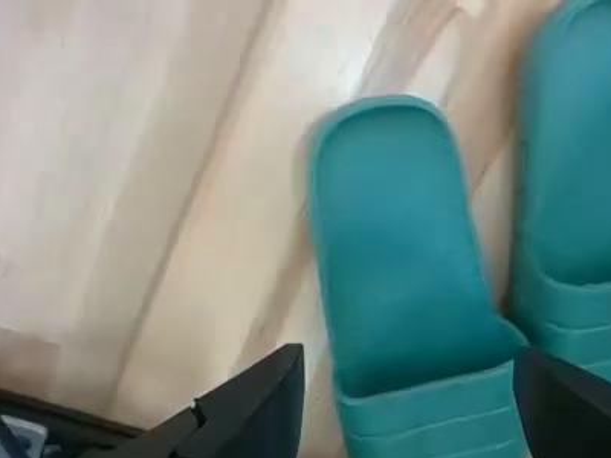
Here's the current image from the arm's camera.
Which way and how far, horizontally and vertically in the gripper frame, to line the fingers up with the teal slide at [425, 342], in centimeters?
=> 2.2 to the right / 7.0 down
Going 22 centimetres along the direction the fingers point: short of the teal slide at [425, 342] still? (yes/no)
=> no
